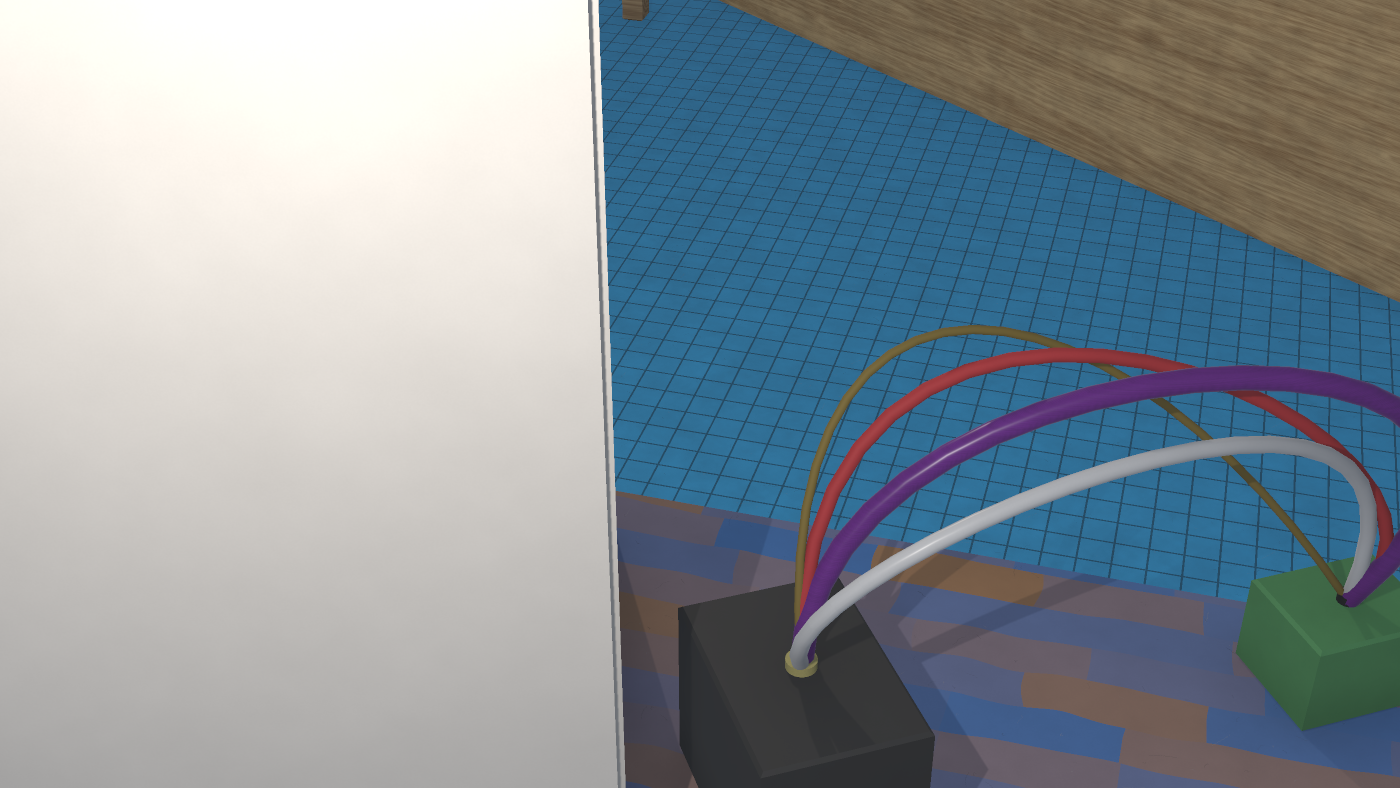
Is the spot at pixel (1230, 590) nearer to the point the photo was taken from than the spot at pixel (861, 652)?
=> No.
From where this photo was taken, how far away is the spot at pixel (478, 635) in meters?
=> Approximately 0.75 m.
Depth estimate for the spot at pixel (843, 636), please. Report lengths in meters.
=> Approximately 0.92 m.
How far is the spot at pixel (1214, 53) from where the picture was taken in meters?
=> Approximately 3.21 m.
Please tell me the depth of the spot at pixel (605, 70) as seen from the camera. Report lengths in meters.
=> Approximately 3.91 m.
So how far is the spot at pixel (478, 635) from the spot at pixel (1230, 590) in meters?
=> Approximately 1.91 m.
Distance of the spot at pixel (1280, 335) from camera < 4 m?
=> Yes.
